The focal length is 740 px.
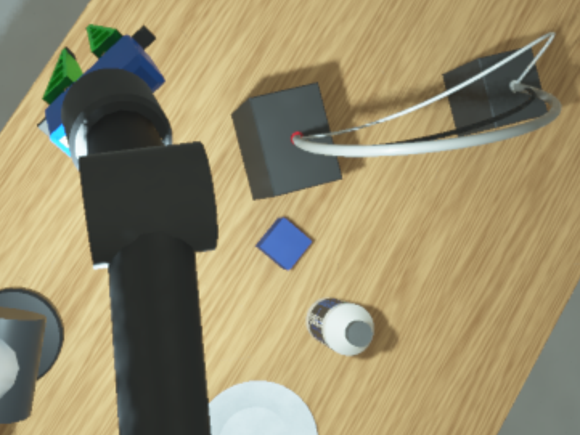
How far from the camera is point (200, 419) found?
0.322m

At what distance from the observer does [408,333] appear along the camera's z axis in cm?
102.3

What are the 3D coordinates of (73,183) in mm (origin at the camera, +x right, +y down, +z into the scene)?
(-271, -42, 918)

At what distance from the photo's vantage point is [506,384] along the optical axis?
105.7 centimetres

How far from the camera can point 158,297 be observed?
12.63 inches

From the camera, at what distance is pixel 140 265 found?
12.68 inches

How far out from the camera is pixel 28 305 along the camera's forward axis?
87.1cm

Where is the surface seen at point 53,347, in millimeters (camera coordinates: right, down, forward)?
(-281, 154, 878)

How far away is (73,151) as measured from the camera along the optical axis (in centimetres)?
39.6

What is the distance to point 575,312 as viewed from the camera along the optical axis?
1.967m

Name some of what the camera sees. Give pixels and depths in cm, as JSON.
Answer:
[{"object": "block", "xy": [283, 243], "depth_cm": 94.6}, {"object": "bottle", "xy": [339, 325], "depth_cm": 88.9}]
